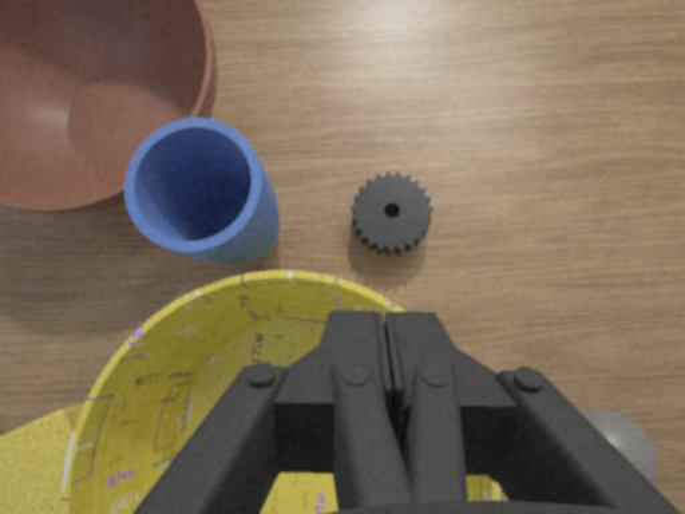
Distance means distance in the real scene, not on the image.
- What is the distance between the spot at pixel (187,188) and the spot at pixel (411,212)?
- ~4.3 inches
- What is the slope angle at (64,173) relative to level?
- ~43 deg
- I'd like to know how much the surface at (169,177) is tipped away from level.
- ~88 deg
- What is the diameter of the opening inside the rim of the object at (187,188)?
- ~1.7 inches
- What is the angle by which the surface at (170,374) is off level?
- ~77 deg
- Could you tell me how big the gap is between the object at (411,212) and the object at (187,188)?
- ~1.4 inches
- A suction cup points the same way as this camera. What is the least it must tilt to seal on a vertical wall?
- ~81 deg
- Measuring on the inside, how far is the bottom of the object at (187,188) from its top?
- ~3.1 inches
